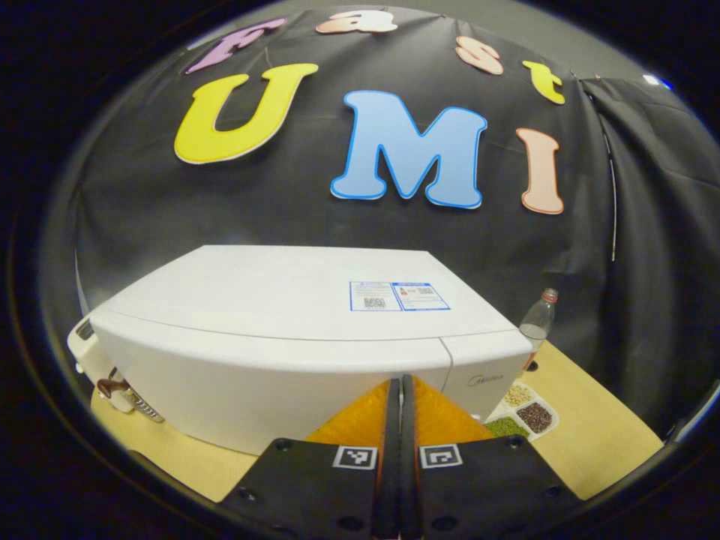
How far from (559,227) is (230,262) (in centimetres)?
80.2

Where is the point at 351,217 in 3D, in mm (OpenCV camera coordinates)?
(-20, -125, 488)

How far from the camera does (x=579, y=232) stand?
512 mm

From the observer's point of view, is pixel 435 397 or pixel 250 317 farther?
pixel 250 317

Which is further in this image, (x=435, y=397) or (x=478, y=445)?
(x=435, y=397)

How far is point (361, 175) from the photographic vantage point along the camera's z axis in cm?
46.6

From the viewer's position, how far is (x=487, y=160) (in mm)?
471

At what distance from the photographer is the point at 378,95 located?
410mm

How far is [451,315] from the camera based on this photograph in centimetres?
18.8

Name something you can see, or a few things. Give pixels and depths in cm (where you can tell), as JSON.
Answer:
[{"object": "white microwave oven", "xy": [290, 330], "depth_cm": 16.2}, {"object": "clear plastic bottle", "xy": [537, 322]}, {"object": "white divided food tray", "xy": [523, 414], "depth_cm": 27.6}, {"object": "small printed sticker", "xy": [403, 295], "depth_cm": 22.5}, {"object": "wooden tabletop", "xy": [591, 427]}]

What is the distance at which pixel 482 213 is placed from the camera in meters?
0.507

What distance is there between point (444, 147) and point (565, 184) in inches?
16.97

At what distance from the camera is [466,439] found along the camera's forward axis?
6.8cm

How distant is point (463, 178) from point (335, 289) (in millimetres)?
445

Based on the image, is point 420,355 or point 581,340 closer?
point 420,355

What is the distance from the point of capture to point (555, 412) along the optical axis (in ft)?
0.828

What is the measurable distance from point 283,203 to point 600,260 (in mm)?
987

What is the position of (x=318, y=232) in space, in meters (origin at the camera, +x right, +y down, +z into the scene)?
(-0.088, -0.089, 0.487)
